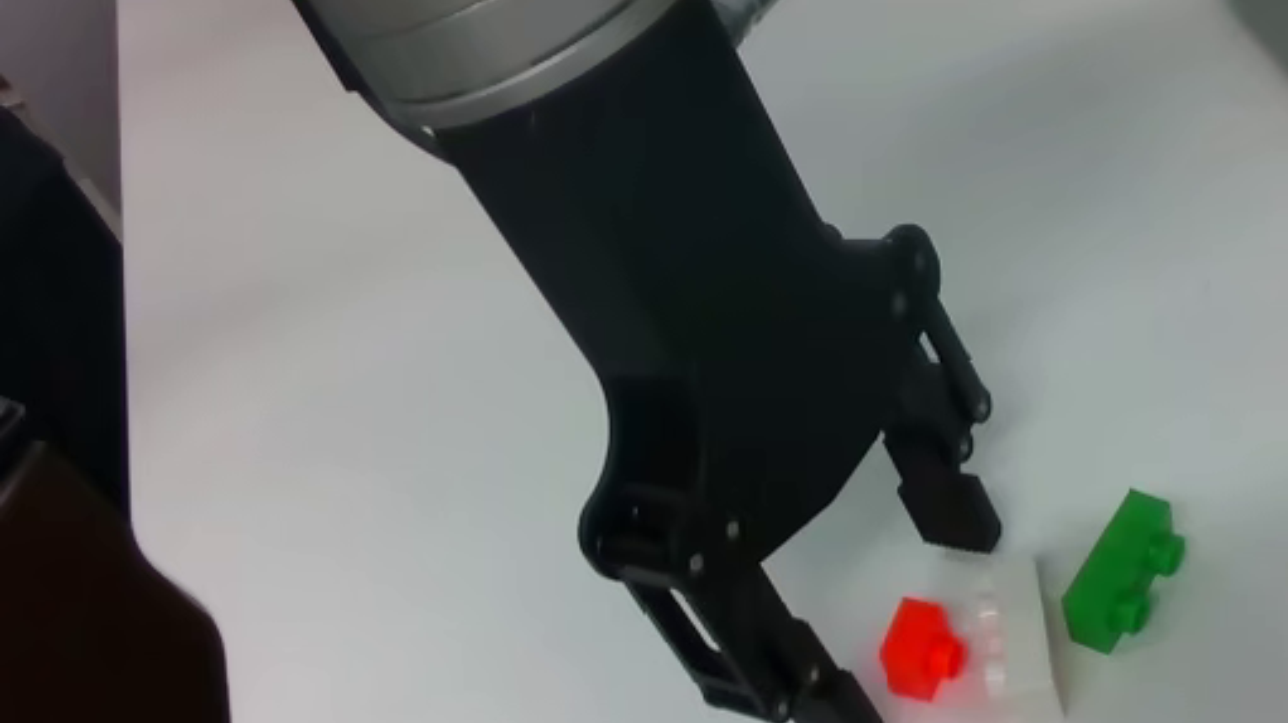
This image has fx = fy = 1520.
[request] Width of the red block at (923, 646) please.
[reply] 0.7 inches
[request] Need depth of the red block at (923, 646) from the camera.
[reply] 12.4 inches
